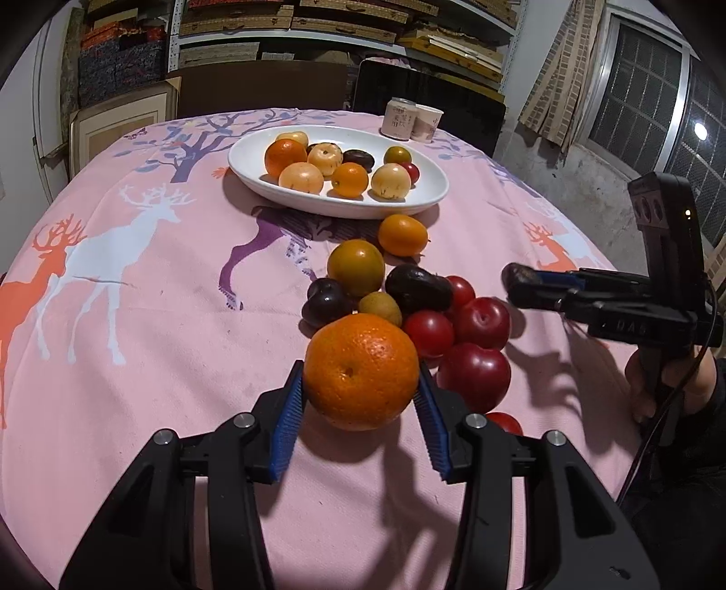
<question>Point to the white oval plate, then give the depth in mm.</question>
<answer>[426, 190], 309 millimetres</answer>
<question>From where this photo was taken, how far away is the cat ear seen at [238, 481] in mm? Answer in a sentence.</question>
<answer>I can't see the cat ear here.</answer>
